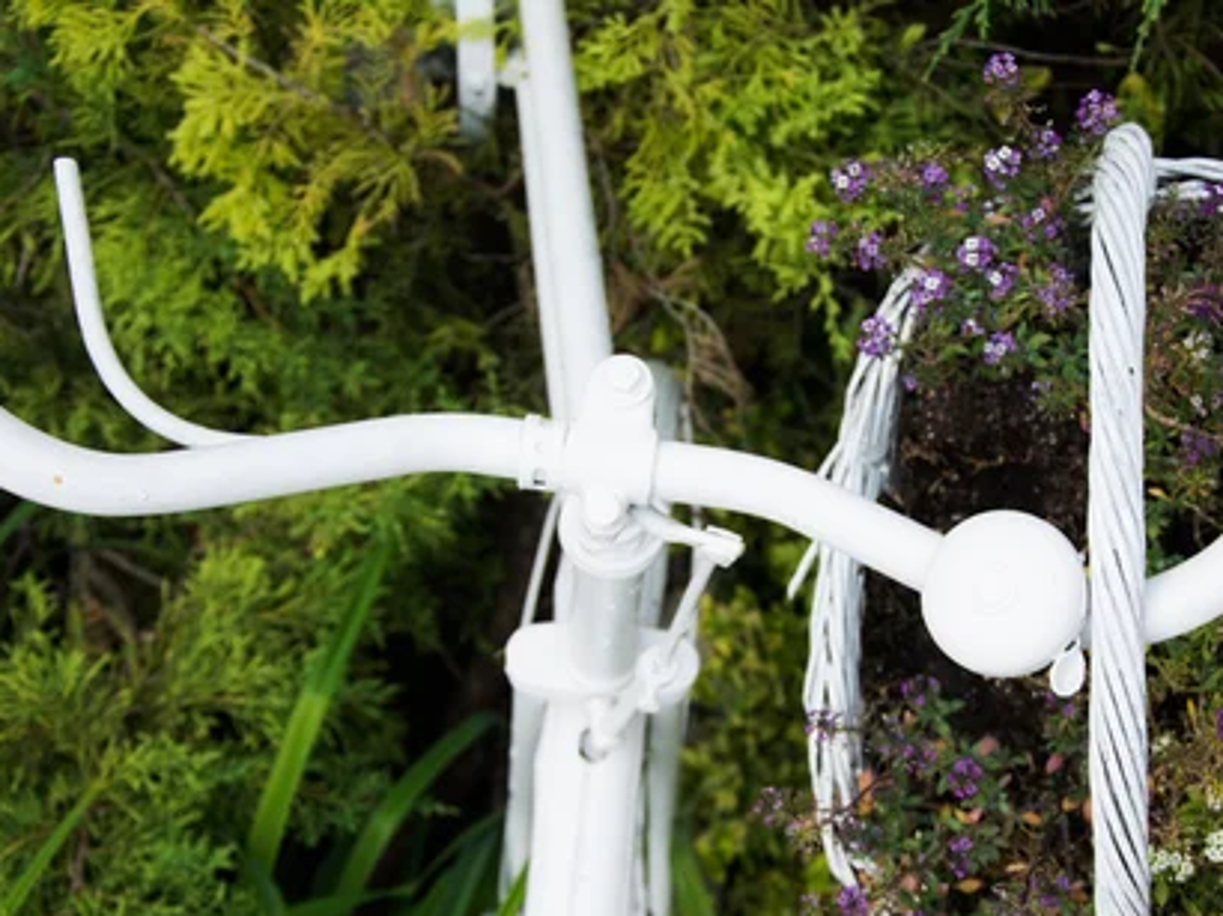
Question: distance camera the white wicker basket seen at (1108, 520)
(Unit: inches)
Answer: About 27.9 inches from the camera.

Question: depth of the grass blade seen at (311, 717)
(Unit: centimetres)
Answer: Around 108.7 centimetres.

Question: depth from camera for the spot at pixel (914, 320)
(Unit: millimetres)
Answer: Somewhere near 905 millimetres.

